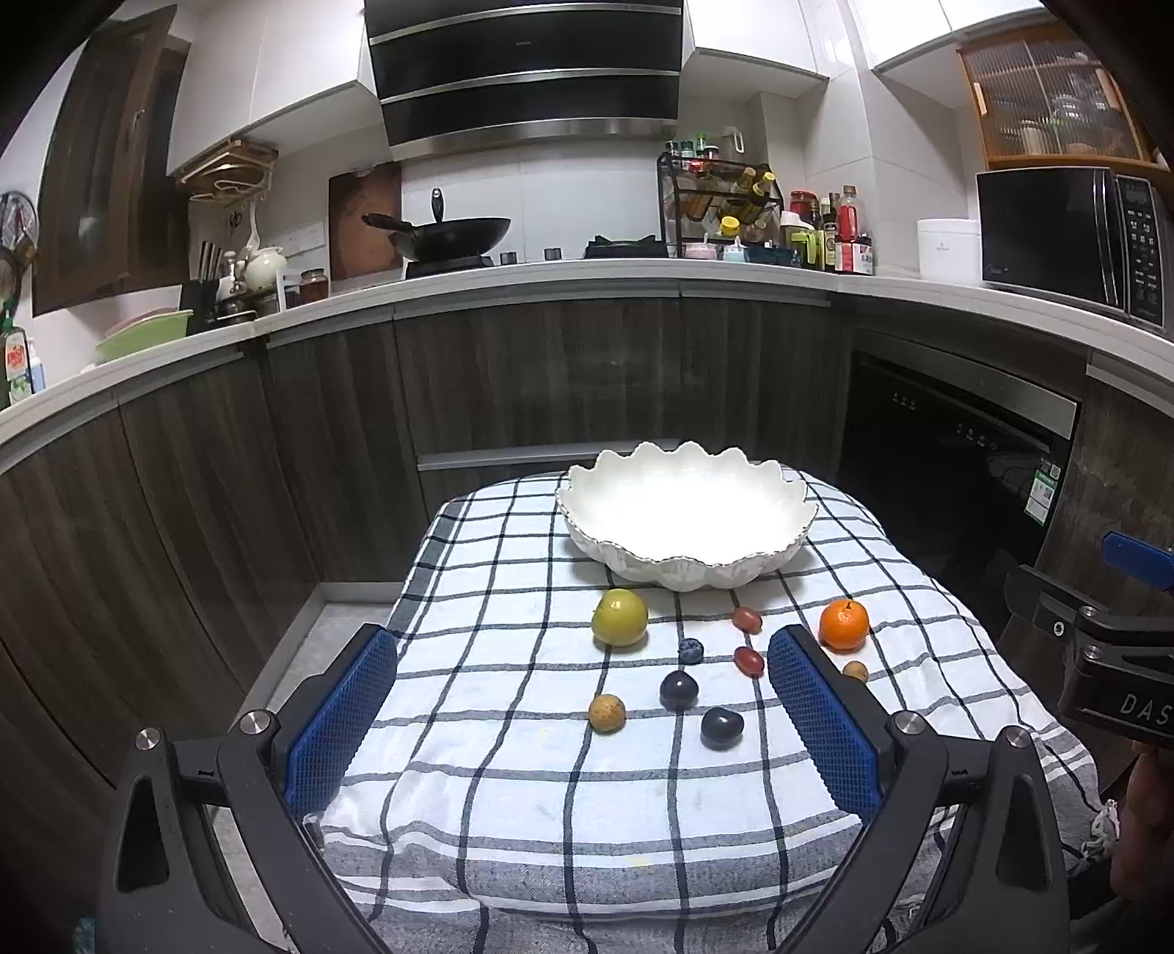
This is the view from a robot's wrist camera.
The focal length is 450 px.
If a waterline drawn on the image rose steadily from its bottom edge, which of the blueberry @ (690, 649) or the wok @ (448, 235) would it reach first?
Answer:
the blueberry
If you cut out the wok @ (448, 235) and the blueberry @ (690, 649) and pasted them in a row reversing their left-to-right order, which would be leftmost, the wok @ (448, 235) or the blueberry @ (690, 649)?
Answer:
the blueberry
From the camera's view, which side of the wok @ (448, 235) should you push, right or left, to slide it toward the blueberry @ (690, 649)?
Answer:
left
